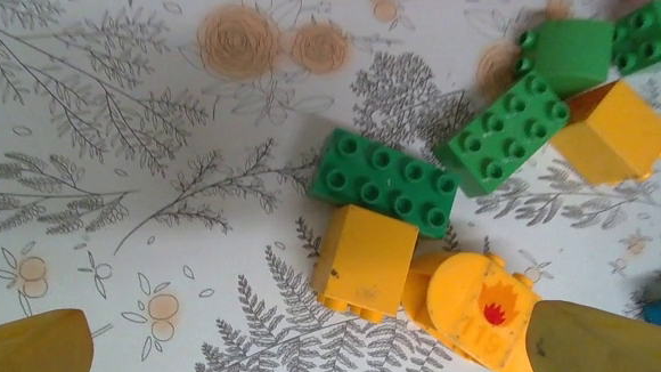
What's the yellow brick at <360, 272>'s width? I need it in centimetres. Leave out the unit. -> 4
